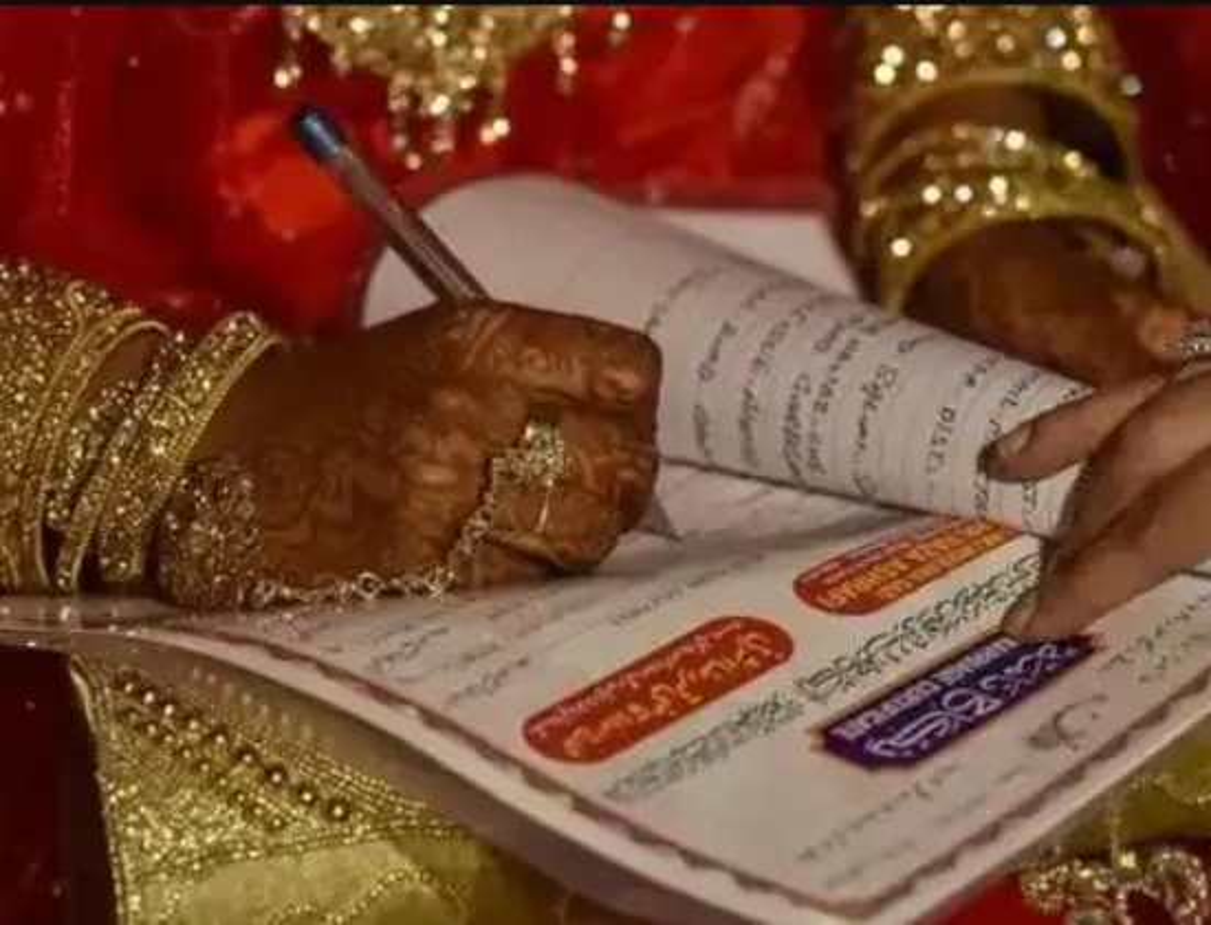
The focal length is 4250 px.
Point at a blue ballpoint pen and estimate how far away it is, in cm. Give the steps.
Location: (410, 234)
Edge pixels: (296, 111), (674, 538)
Span in the image = sqrt((674 - 296)^2 + (538 - 111)^2) = 570 px
True span: about 13.5 cm
Distance = focal length * true span / span in the image = 4250 * 13.5 / 570 = 100.7 cm
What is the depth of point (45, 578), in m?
1.003
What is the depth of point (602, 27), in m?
1.211
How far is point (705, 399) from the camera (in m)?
1.057
